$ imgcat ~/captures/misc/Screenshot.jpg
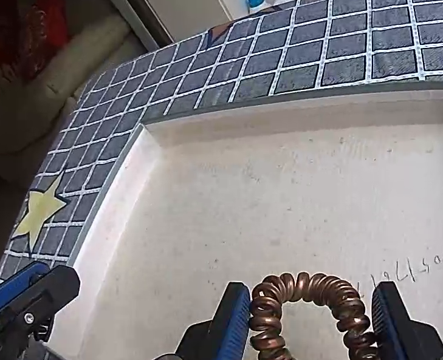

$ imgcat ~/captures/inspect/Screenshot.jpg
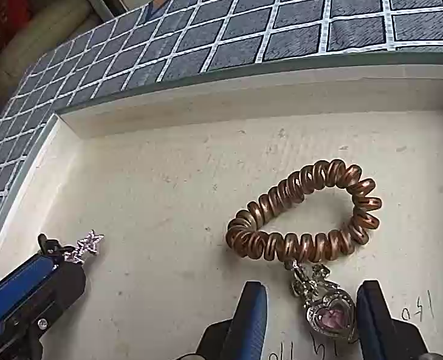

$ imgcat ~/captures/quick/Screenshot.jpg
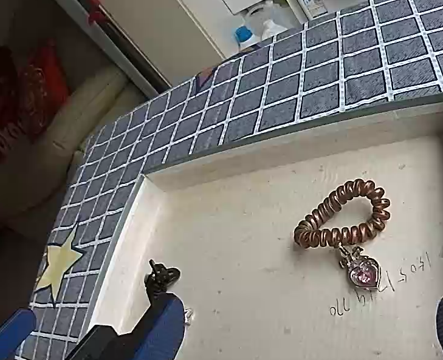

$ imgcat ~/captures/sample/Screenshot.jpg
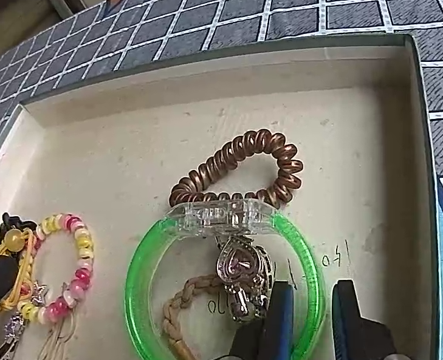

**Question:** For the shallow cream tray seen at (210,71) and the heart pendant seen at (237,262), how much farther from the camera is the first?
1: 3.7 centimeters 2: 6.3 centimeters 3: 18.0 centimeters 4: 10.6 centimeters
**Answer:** 2

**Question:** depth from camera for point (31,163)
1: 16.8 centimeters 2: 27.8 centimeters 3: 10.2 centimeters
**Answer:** 2

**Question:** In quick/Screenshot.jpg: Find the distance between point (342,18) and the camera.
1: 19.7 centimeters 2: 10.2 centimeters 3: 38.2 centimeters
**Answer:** 3

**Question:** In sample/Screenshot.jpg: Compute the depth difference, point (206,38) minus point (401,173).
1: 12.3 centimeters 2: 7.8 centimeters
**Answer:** 1

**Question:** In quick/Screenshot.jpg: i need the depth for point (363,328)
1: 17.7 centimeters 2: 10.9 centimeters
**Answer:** 1

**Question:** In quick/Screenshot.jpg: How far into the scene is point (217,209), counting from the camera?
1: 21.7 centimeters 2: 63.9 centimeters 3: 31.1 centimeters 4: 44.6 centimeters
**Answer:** 3

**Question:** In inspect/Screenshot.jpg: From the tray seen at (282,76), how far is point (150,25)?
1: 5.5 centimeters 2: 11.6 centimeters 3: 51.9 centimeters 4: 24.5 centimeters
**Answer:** 4

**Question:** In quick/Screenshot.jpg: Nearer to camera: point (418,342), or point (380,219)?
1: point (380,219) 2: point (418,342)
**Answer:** 2

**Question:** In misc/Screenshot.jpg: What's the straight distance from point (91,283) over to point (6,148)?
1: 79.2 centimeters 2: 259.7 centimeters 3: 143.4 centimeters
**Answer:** 3

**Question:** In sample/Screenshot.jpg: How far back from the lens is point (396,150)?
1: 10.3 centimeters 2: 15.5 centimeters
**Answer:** 2

